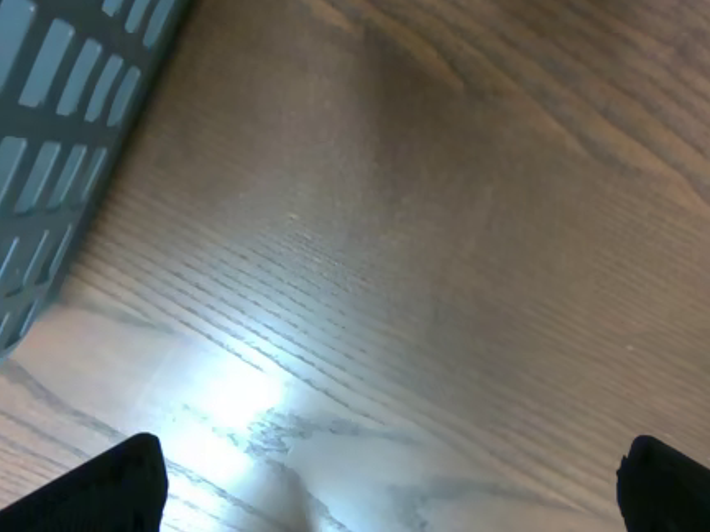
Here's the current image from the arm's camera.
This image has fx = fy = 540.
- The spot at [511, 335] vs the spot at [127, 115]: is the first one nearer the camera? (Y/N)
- N
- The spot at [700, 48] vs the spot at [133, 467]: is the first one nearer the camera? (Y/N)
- N
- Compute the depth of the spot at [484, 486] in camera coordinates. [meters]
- 0.299 m
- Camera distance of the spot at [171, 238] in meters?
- 0.286 m
